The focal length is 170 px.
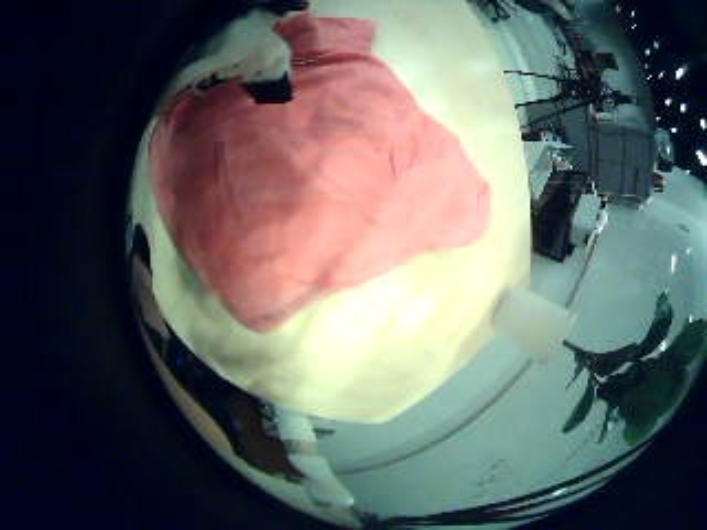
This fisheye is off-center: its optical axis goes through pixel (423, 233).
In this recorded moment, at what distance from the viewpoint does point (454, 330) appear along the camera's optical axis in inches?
13.98

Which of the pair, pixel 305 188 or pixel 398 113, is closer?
pixel 305 188

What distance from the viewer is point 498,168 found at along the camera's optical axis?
276mm

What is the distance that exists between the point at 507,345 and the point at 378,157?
1.135 m

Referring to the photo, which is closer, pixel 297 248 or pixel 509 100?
pixel 297 248

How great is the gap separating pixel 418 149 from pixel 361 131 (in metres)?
0.061

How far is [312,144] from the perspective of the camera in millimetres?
93

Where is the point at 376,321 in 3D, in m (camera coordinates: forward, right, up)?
(0.230, -0.072, -0.135)

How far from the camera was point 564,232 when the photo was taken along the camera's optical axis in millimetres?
948

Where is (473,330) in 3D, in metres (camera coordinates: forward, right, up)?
(0.412, 0.140, -0.272)

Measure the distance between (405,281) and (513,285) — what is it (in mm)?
399

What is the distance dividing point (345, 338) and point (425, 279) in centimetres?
15.5

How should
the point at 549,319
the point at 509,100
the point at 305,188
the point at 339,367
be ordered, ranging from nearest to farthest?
the point at 305,188
the point at 339,367
the point at 509,100
the point at 549,319

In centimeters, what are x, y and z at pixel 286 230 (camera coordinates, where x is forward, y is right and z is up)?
(9.2, -9.4, 0.2)

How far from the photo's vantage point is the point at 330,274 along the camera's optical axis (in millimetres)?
120

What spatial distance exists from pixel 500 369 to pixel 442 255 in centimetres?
95.7

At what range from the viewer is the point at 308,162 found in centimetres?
9.1

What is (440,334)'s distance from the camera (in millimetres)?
331

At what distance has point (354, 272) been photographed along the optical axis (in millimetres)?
134

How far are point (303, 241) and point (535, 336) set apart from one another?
1.692 ft

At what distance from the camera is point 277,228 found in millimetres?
89

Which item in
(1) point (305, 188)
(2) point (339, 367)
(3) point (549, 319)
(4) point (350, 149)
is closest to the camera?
(1) point (305, 188)

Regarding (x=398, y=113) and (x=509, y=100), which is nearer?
(x=398, y=113)
